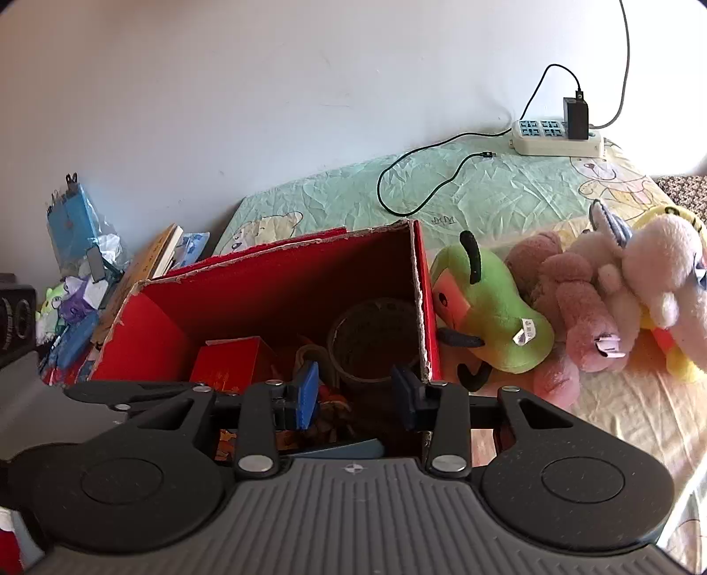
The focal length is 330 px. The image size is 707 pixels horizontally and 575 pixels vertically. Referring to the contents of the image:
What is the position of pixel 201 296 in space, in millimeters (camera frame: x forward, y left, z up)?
(301, 151, -10)

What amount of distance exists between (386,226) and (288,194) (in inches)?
17.20

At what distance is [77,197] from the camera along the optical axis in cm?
61.3

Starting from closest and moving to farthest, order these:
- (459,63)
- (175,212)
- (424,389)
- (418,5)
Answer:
1. (424,389)
2. (418,5)
3. (459,63)
4. (175,212)

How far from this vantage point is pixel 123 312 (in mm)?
273

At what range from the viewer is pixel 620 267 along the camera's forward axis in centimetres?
19.2

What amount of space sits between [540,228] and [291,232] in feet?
1.19

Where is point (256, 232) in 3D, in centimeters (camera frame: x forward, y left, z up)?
(54.9, 17.0, 9.2)

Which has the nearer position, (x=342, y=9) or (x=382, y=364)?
(x=382, y=364)

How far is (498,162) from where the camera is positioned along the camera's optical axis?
48.1 cm

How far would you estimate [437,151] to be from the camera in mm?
561

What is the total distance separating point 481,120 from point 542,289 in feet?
1.49

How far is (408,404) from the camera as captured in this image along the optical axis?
99 millimetres

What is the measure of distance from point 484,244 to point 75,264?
988mm

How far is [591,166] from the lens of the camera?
0.41 meters

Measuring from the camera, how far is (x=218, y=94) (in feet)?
1.71

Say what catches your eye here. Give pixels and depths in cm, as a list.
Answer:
- small red packet (230, 358): 29.9 cm
- open red cardboard box (287, 283): 28.0 cm
- power strip (557, 137): 43.2 cm

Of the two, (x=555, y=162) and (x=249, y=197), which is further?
(x=249, y=197)
